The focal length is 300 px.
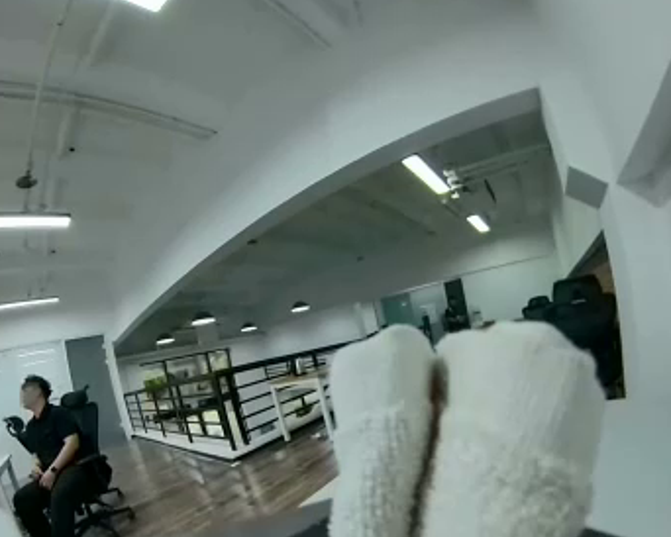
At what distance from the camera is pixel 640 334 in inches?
30.52

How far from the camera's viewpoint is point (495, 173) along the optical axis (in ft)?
11.556

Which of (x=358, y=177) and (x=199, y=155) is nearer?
(x=358, y=177)

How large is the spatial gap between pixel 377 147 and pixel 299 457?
110.34 inches

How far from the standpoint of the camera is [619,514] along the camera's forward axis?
5.73 inches

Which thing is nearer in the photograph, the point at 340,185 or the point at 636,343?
the point at 636,343

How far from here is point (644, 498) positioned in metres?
0.144

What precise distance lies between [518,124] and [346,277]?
376.7 centimetres

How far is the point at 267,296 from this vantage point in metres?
5.693

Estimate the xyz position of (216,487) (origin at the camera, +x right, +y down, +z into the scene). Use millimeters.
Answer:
(-1225, 1899, 2263)

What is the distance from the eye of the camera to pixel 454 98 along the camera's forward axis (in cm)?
157.1

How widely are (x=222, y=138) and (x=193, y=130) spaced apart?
1.071 feet

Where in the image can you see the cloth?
(462,496)

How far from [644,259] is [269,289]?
18.162ft

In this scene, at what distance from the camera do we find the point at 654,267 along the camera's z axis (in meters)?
0.774

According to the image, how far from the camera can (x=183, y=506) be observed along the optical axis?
195.3 centimetres

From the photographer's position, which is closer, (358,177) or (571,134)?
(571,134)

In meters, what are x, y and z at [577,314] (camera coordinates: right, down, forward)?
(1.545, 0.219, 1.484)
